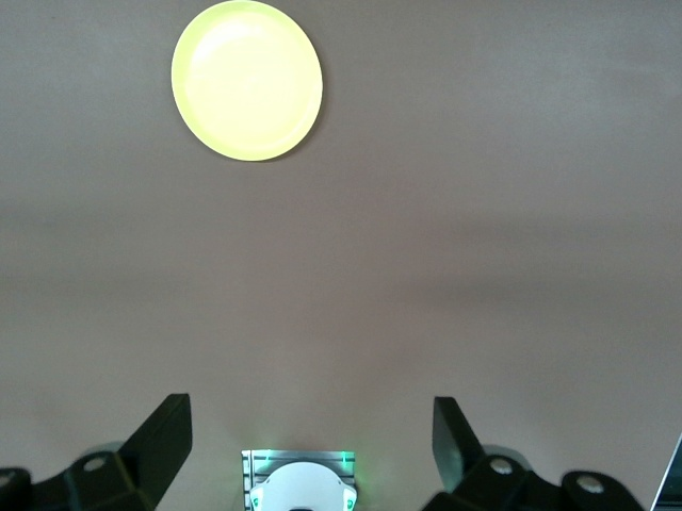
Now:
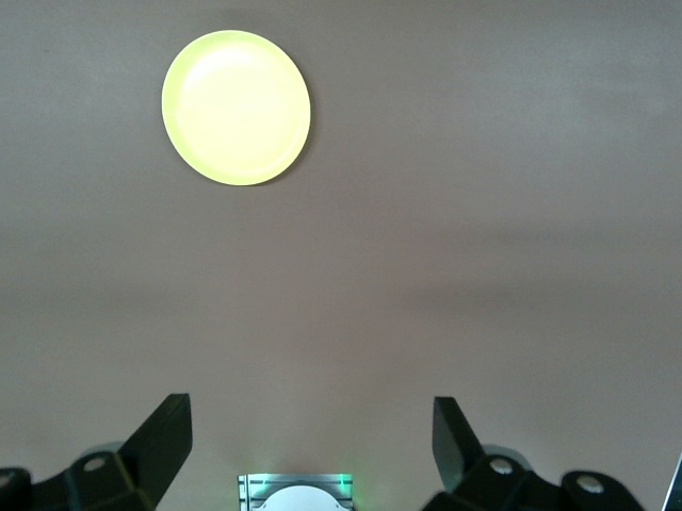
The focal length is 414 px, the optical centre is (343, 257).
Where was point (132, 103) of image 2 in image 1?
[141, 74]
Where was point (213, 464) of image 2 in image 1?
[217, 440]
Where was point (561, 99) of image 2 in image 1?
[576, 79]
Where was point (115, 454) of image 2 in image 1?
on the gripper
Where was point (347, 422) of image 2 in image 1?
[351, 401]
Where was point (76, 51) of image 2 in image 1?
[84, 19]
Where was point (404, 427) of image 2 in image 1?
[407, 407]
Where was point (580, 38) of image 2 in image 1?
[599, 16]
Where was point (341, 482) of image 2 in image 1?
[343, 460]
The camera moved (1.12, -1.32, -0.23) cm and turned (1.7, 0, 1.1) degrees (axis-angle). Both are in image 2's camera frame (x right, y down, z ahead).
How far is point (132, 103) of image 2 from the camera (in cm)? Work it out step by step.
Same point in image 1: (141, 74)
Lens distortion: small
With the camera's turn undone = (141, 74) rotated by (-1.7, 0, -1.1) degrees = (140, 92)
Disparity in y = 92 - 103 = -11 px
Pixels from centre = 92 - 257 = -165 px
Depth = (focal length × move down - pixels from centre × move ahead) / disparity = (414 × (-1.32) - (-165) × (-0.23)) / (-11) = (-546.48 - 37.95) / (-11) = -584.43 / (-11) = 53.1 cm
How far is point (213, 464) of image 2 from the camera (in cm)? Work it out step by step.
Same point in image 1: (217, 440)
Lens distortion: small
With the camera's turn undone = (217, 440) rotated by (-1.7, 0, -1.1) degrees = (219, 457)
Disparity in y = 457 - 464 = -7 px, too small to triangulate
Estimated depth ≈ 69.3 cm
